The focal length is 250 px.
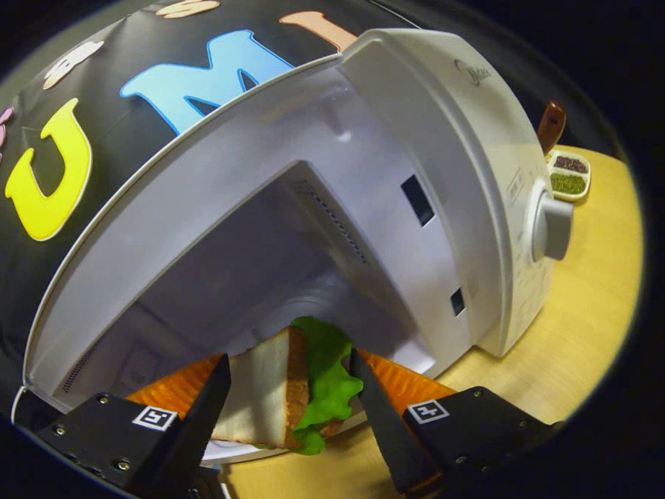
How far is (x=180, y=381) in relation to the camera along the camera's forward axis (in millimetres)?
84

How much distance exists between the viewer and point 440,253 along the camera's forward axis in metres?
0.103

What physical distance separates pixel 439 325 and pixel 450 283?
0.032 metres

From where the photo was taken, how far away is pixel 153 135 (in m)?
0.296

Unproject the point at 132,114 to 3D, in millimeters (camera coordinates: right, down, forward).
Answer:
(-362, -310, 265)

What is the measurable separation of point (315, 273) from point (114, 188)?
0.403 m

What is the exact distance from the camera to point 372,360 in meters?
0.121

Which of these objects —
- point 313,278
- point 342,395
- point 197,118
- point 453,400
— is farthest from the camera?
point 197,118

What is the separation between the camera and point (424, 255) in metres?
0.100

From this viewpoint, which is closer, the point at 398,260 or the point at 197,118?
the point at 398,260

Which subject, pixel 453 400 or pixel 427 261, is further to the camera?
pixel 427 261

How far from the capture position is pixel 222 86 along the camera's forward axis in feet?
1.059

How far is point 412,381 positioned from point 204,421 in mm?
100

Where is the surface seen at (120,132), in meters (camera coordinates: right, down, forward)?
(-0.384, -0.267, 0.263)

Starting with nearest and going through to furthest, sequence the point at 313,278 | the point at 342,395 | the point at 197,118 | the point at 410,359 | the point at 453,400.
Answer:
the point at 453,400
the point at 342,395
the point at 410,359
the point at 313,278
the point at 197,118

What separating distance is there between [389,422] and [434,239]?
0.089m

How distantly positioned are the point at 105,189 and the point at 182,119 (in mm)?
210

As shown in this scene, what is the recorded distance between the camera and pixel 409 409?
0.227 feet

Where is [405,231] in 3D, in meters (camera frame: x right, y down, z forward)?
(0.029, -0.008, 0.092)

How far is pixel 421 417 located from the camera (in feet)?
0.202

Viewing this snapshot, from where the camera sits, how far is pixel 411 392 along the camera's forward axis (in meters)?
0.088

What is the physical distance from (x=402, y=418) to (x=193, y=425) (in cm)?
8.2
